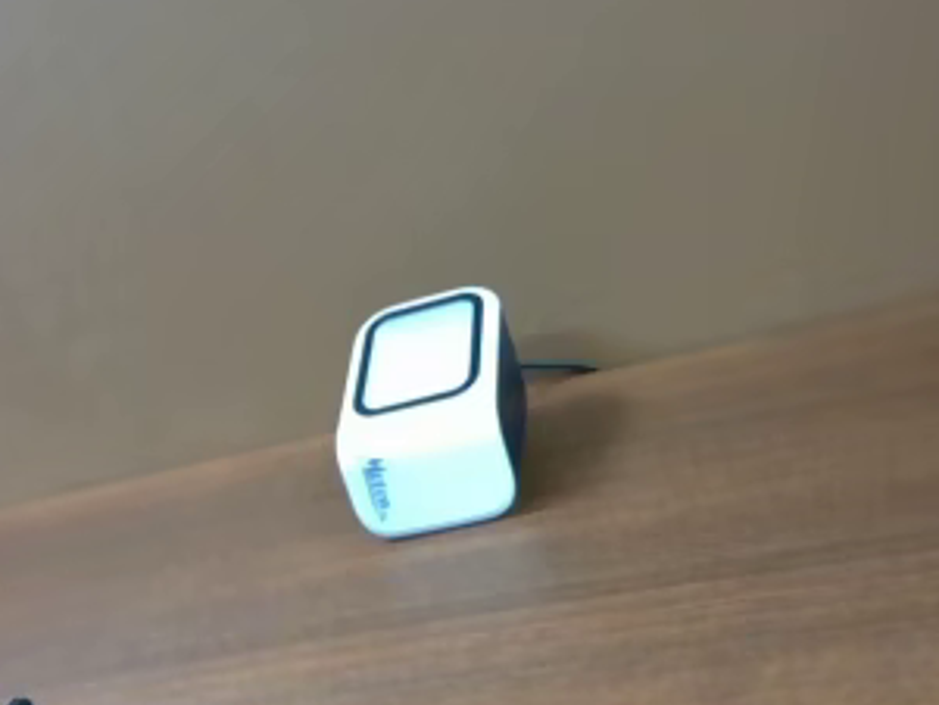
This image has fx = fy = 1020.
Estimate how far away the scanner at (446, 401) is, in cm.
54.3
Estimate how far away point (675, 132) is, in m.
0.568
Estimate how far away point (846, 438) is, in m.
0.484
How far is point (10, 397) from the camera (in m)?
0.717
